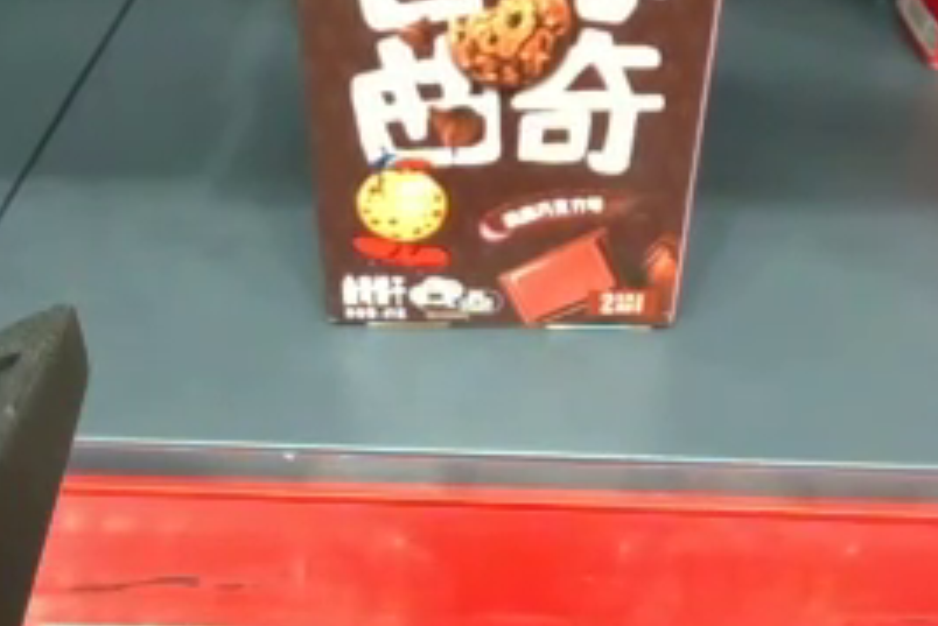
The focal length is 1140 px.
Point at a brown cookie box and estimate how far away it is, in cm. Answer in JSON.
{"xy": [505, 40], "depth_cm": 21.9}
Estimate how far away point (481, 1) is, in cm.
21.4
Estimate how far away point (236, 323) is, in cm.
28.0
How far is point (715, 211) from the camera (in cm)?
30.5
